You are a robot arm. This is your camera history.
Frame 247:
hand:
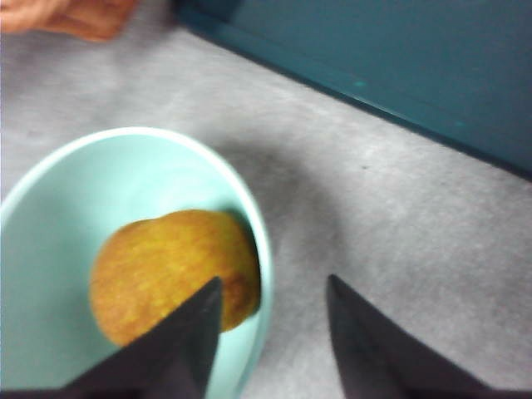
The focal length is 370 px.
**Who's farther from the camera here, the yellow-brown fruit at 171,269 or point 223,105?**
Point 223,105

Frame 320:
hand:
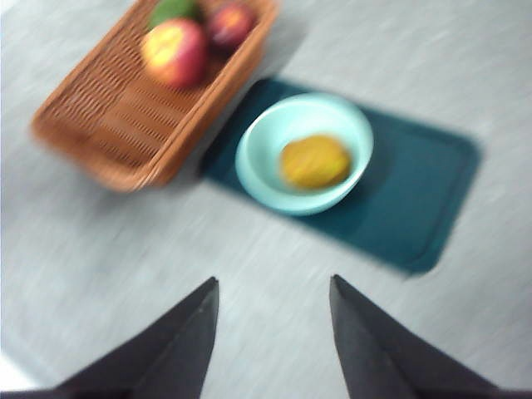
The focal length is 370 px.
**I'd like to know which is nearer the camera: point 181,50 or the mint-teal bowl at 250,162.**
The mint-teal bowl at 250,162

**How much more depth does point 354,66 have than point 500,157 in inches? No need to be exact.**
3 in

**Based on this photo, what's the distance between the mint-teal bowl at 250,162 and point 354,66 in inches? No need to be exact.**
8 in

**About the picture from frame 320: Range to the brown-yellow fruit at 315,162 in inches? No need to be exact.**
14 in

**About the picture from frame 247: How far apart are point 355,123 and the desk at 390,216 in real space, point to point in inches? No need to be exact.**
2 in

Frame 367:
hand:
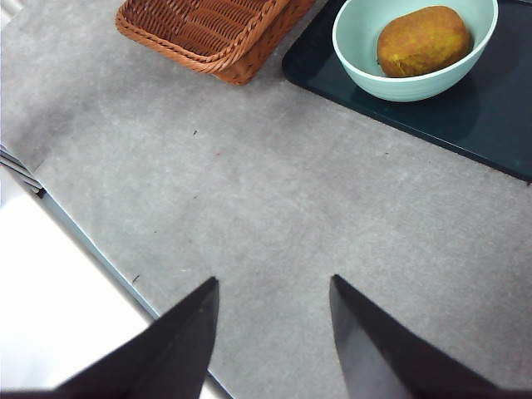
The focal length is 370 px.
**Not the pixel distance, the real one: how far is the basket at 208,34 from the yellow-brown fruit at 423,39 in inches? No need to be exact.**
10 in

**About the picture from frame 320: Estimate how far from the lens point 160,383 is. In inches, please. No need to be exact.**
3 in

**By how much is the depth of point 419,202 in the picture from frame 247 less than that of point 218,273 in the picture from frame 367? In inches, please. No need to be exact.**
6 in

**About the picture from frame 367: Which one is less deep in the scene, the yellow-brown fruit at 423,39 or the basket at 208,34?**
The yellow-brown fruit

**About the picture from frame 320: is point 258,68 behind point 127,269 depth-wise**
Yep

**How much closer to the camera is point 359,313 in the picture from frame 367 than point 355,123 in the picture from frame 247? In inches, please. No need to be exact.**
4 in

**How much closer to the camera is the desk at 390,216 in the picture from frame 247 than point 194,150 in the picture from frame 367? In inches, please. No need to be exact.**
9 in

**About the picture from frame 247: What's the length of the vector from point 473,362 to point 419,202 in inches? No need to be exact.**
3 in

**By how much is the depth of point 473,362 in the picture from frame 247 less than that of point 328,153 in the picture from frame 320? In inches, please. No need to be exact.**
8 in

